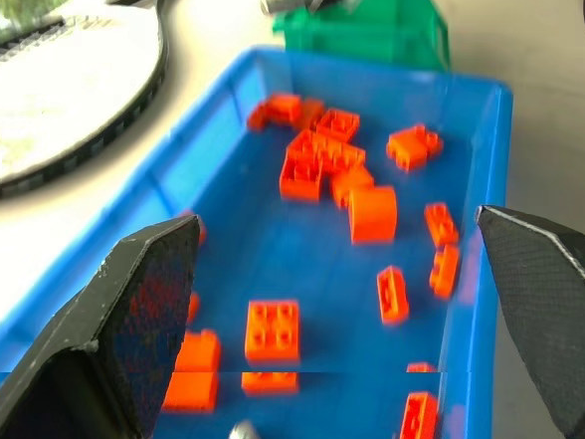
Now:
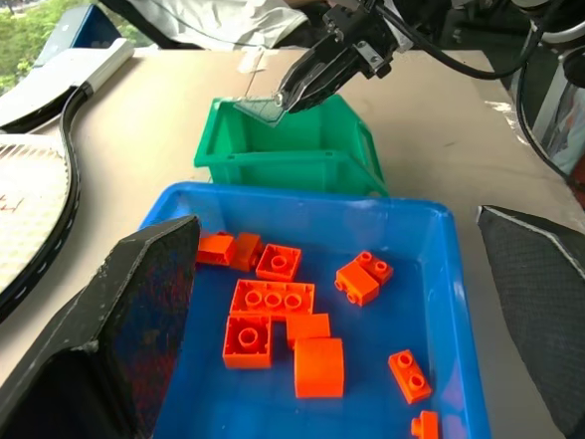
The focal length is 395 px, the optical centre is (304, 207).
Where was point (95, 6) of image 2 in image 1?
out of view
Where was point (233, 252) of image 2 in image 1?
[298, 112]
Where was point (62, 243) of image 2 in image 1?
[152, 96]
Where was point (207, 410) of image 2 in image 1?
[261, 226]
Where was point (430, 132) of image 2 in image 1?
[510, 36]
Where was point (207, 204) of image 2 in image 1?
[279, 68]
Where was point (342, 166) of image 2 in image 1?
[411, 44]
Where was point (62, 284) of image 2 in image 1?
[151, 127]
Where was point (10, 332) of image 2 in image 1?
[111, 156]
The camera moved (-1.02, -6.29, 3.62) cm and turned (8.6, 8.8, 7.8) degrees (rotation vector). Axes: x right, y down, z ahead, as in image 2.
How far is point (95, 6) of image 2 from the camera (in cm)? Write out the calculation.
Same point in image 1: out of view, so can't triangulate
Depth by eye ≈ 98.0 cm
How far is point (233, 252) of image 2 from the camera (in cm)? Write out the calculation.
Same point in image 1: (298, 112)
Lens distortion: small
Corrected for the turn = (298, 112) rotated by (-8.6, -8.8, -7.8) degrees = (229, 178)
Shift in y = 178 - 252 = -74 px
Pixels from centre = 178 - 207 = -29 px
Depth = (focal length × move down - pixels from centre × move ahead) / shift = (395 × (-6.29) - (-29) × 3.62) / (-74) = (-2484.55 - (-104.98)) / (-74) = -2379.57 / (-74) = 32.2 cm
